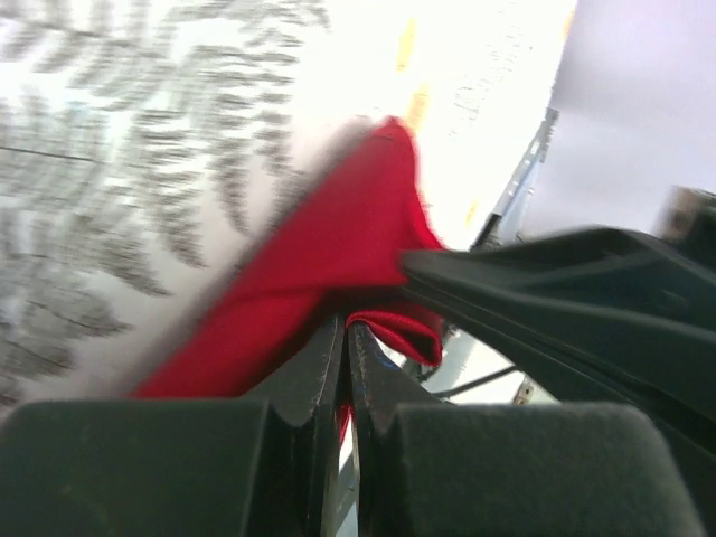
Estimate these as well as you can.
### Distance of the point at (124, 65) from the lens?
8 cm

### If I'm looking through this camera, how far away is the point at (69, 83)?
8 cm

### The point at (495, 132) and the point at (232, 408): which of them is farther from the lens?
the point at (495, 132)

